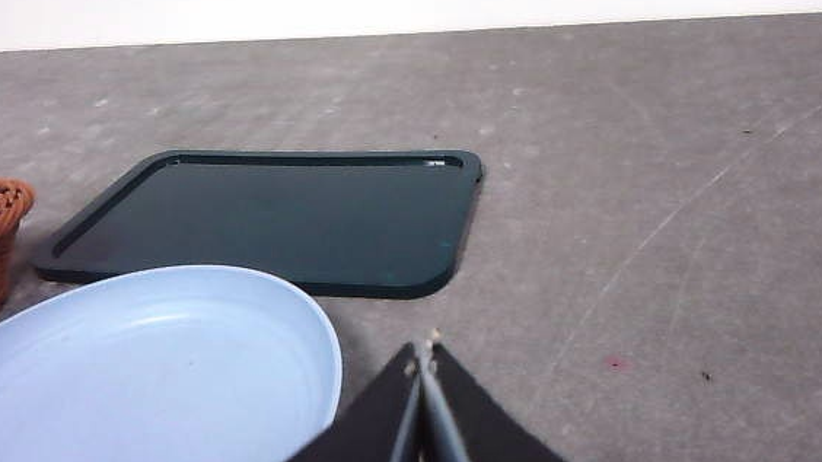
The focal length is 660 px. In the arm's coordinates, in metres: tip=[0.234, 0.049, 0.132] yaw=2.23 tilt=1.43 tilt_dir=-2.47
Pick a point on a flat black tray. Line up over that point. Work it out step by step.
Flat black tray: at (282, 217)
Where the gripper would land: below the picture
Gap right in the picture ≈ -0.100 m
Gap up in the picture ≈ 0.284 m
Picture right, in the arm's axes = (cos(yaw), sin(yaw)) = (cos(2.23), sin(2.23)) = (-0.612, 0.790)
Picture up, in the arm's axes = (-sin(yaw), cos(yaw)) = (-0.790, -0.612)
Move = gap right × picture right + gap up × picture up = -0.100 × (-0.612, 0.790) + 0.284 × (-0.790, -0.612) = (-0.163, -0.253) m
Goal = tip + move = (0.234, 0.049) + (-0.163, -0.253) = (0.071, -0.204) m
Length of the move = √((-0.163)² + (-0.253)²) = 0.301 m
Already lined up (within 0.02 m)? 0.301 ≥ 0.02, so no
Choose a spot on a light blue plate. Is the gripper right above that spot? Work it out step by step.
Light blue plate: at (121, 381)
Where the gripper would land: below the picture
Gap right in the picture ≈ -0.157 m
Gap up in the picture ≈ 0.153 m
Picture right, in the arm's axes = (cos(yaw), sin(yaw)) = (cos(2.23), sin(2.23)) = (-0.612, 0.790)
Picture up, in the arm's axes = (-sin(yaw), cos(yaw)) = (-0.790, -0.612)
Move = gap right × picture right + gap up × picture up = -0.157 × (-0.612, 0.790) + 0.153 × (-0.790, -0.612) = (-0.025, -0.218) m
Goal = tip + move = (0.234, 0.049) + (-0.025, -0.218) = (0.209, -0.169) m
Length of the move = √((-0.025)² + (-0.218)²) = 0.219 m
Lined up (within 0.02 m)? 0.219 ≥ 0.02, so no
